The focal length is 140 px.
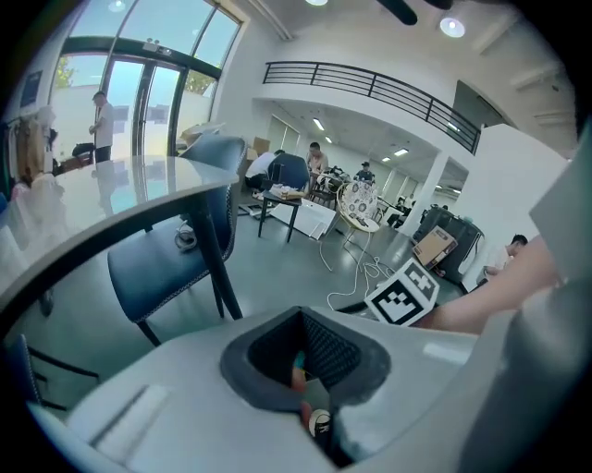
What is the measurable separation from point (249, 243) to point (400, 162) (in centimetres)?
727.8

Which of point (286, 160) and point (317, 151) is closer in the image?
point (286, 160)

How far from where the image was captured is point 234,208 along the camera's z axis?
1.297 feet

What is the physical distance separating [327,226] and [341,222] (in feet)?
2.469

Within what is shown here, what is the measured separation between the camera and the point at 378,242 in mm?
2153

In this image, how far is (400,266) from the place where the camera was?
1.673m

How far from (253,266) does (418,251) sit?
279.4cm

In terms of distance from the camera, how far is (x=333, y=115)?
3.055 meters

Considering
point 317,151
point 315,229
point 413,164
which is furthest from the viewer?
point 413,164

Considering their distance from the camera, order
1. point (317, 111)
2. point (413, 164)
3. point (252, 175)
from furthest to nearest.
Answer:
point (413, 164)
point (317, 111)
point (252, 175)

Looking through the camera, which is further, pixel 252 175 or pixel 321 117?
pixel 321 117

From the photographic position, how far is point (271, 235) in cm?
145.4

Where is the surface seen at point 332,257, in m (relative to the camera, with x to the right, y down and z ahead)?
(0.351, 0.188, 1.424)

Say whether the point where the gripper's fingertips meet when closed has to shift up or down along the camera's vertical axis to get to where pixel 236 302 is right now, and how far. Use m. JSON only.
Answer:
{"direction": "down", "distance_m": 0.181}

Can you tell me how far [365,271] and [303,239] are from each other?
751mm

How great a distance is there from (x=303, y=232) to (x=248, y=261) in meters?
0.814

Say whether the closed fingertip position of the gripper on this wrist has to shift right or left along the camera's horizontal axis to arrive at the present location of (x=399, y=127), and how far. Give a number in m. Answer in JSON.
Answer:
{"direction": "right", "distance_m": 2.230}

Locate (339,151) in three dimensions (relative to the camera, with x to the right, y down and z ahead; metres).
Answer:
(2.155, -4.756, 6.622)

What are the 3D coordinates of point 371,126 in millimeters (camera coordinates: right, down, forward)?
(1936, -3036, 2875)

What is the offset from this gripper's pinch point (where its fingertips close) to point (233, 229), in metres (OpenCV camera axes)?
(-0.221, -0.085, 0.321)

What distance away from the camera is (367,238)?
211.8cm

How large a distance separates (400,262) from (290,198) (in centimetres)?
181.6

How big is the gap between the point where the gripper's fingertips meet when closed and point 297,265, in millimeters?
1079

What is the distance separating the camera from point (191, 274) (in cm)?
37.7

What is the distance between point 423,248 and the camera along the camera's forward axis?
2.050m

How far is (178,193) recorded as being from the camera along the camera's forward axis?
5.76 inches

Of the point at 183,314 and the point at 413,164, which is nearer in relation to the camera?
the point at 183,314
